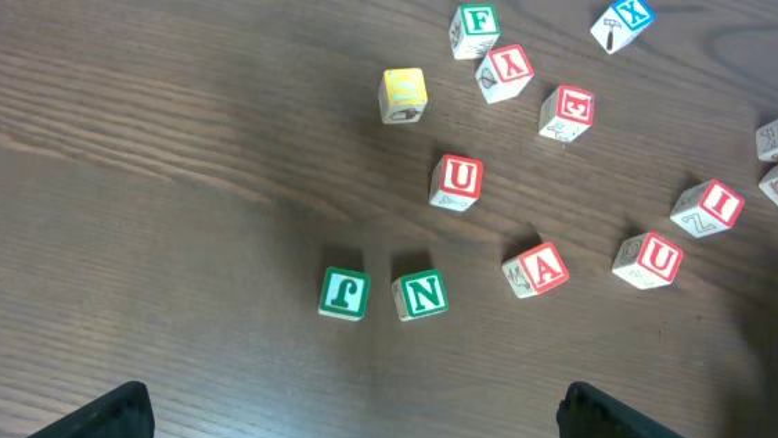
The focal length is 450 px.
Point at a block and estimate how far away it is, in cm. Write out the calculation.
Pixel: (648, 257)
Edge pixels: (635, 286), (661, 235)
Size in pixels = sqrt((661 - 635)^2 + (286 - 235)^2) = 57 px
Real size: about 4.3 cm
Distance from the camera = focal length * real size / size in pixels = 450 * 4.3 / 57 = 33.9 cm
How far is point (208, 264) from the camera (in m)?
0.331
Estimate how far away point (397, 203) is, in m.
0.356
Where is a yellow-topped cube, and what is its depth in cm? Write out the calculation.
Pixel: (402, 96)
Edge pixels: (401, 70), (405, 122)
Size in pixels = sqrt((405 - 401)^2 + (122 - 70)^2) = 52 px
Real size: about 4.0 cm
Distance from the camera = focal length * real size / size in pixels = 450 * 4.0 / 52 = 34.6 cm
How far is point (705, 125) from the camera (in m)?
0.401
